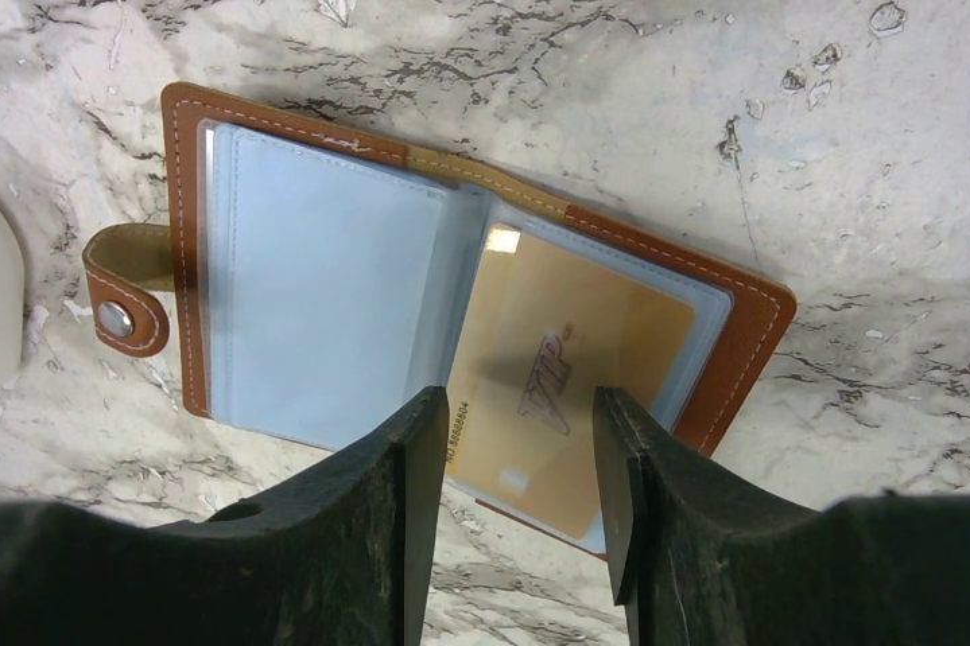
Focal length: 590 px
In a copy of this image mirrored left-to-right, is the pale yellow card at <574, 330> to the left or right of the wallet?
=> left
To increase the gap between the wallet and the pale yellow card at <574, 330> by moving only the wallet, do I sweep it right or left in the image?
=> left
